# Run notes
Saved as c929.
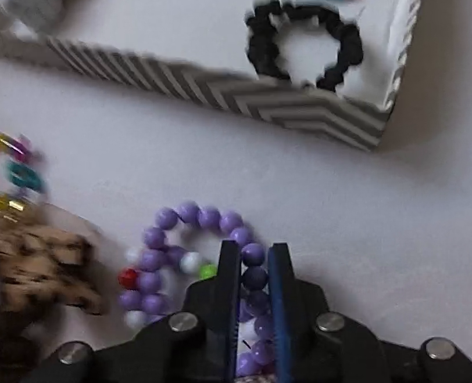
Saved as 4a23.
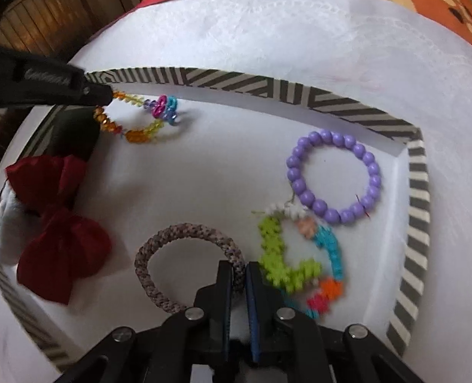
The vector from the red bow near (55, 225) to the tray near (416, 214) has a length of 23.0 cm.
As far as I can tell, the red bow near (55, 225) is 12.5 cm from the camera.
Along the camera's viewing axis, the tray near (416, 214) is 10.3 cm out.
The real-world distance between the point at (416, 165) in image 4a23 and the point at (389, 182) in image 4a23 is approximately 2.9 cm.
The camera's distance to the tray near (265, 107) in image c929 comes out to 14.5 cm.
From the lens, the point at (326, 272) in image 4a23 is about 12.0 cm away.
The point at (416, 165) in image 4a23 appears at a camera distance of 11.4 cm.
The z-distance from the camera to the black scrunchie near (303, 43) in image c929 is 17.1 cm.
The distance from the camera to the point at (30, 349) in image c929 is 14.0 cm.
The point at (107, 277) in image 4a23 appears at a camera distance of 13.5 cm.
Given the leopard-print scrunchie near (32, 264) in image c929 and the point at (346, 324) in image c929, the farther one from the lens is the leopard-print scrunchie near (32, 264) in image c929.
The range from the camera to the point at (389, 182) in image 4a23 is 14.1 cm.
